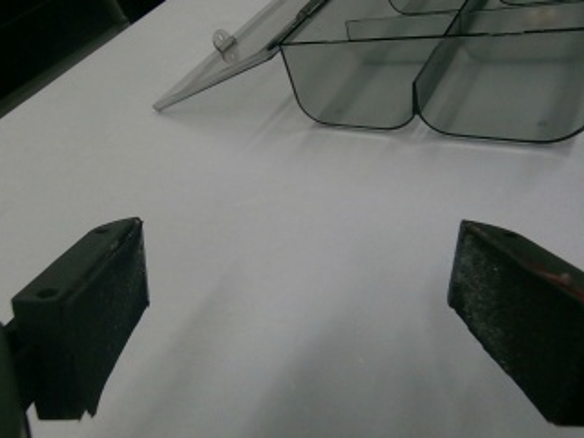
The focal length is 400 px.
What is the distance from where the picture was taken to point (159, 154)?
0.720 ft

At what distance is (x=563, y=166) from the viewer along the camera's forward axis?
0.478 feet

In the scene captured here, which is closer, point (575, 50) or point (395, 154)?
point (575, 50)

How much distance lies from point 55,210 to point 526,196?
0.726ft

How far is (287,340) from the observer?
0.125m

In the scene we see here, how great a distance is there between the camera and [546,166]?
5.81 inches

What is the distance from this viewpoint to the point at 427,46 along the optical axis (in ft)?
0.499

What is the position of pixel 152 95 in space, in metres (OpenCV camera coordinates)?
(-0.100, -0.088, 0.276)

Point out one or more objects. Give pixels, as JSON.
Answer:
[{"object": "box", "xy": [457, 83]}]

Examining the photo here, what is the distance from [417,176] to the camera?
16.0cm

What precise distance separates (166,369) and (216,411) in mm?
24

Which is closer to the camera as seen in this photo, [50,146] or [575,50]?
[575,50]

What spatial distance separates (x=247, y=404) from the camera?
0.115 m

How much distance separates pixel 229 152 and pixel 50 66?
124.0cm

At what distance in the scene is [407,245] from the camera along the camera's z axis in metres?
0.139

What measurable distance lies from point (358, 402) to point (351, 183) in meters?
0.086

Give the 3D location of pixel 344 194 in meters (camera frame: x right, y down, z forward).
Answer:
(0.021, -0.010, 0.163)

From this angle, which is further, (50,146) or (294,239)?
(50,146)
